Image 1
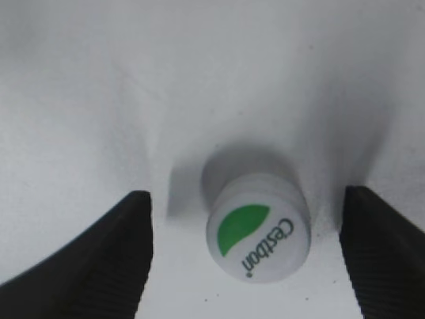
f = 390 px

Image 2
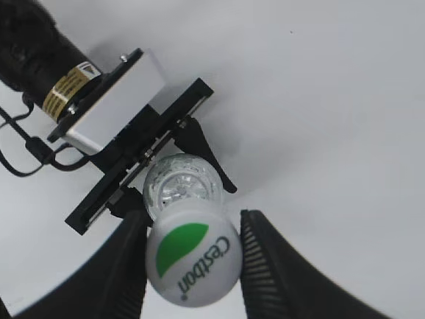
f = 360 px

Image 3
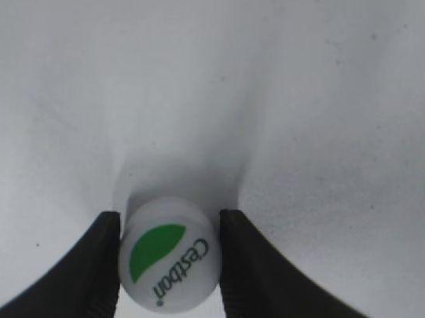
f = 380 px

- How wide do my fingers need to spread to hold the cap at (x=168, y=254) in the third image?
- I'd estimate 28 mm.
